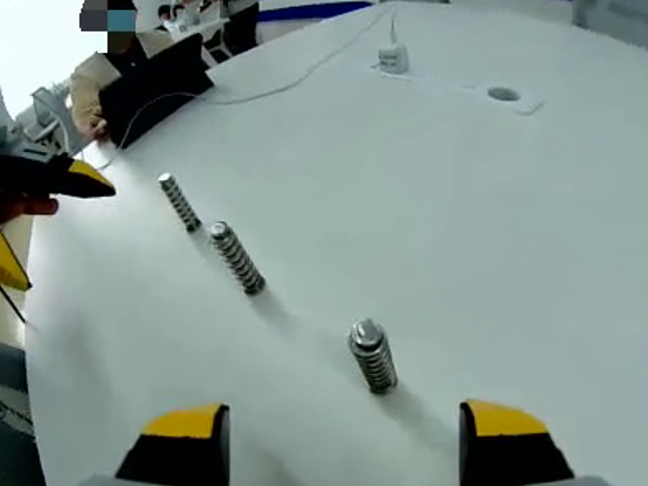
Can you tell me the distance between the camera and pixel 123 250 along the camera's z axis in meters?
0.32

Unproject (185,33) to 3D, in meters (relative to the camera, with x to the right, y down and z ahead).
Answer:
(-0.901, -1.327, 1.807)

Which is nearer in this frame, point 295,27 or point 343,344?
point 343,344

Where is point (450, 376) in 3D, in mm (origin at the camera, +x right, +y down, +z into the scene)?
(65, 70, 164)

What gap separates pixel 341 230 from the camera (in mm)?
257

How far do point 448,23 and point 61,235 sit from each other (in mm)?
839

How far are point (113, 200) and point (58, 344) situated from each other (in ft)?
0.72

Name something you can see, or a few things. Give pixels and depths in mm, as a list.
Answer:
- spring [376,357]: 135 mm

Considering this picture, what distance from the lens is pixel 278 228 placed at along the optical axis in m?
0.28

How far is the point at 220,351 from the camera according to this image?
20.8cm

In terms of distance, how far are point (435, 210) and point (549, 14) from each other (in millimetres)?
2056

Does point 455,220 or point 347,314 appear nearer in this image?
point 347,314

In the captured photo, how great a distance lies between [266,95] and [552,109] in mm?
403

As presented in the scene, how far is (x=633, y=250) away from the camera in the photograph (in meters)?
0.17

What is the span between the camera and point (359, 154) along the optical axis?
1.053ft

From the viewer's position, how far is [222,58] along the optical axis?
2098 mm

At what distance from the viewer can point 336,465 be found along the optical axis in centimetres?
14.6

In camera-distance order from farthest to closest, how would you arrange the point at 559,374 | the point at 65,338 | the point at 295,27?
1. the point at 295,27
2. the point at 65,338
3. the point at 559,374
